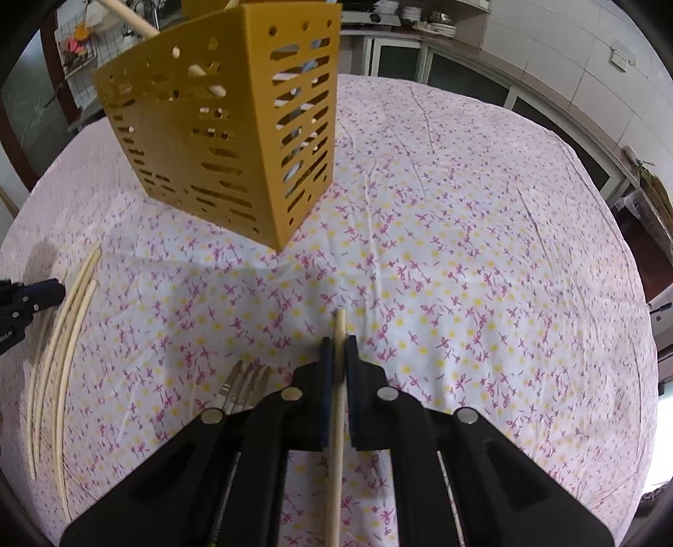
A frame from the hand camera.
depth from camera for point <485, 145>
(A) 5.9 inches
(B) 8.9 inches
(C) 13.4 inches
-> B
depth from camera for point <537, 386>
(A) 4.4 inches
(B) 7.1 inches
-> A
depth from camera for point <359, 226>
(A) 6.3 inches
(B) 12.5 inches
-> A
